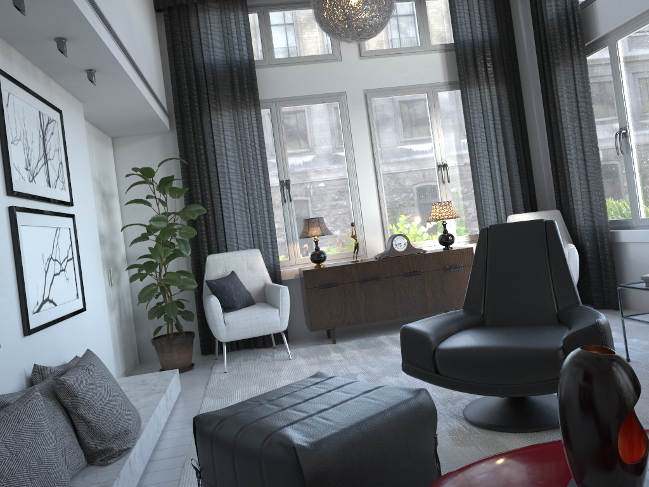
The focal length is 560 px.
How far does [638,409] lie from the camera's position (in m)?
2.30

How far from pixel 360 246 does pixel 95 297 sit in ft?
7.68

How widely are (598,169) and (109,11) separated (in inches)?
140

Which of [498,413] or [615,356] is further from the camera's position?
[498,413]

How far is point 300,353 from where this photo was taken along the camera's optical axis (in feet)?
13.8

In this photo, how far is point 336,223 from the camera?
194 inches

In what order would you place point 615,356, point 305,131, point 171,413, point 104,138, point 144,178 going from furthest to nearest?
point 305,131
point 104,138
point 144,178
point 171,413
point 615,356

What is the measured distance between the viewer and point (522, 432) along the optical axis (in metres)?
2.22

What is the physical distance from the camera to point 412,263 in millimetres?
4475

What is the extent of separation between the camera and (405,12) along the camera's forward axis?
5.07 meters

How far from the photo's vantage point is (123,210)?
4.68m

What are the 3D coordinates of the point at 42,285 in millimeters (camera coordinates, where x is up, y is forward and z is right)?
(-283, 2454, -1231)

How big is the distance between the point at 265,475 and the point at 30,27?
2.00 metres

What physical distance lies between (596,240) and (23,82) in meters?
4.06

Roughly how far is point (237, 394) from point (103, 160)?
2.16 metres

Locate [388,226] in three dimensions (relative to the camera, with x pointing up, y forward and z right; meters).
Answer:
(-0.05, 4.97, 0.57)

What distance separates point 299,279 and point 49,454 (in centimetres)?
322

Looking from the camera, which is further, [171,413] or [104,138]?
[104,138]

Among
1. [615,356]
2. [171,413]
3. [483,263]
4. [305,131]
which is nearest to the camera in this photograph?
[615,356]

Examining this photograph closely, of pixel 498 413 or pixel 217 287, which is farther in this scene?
pixel 217 287

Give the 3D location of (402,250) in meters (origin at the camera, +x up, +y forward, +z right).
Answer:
(-0.24, 4.56, 0.63)

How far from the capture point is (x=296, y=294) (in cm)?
484

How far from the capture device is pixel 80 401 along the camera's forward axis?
2.06m
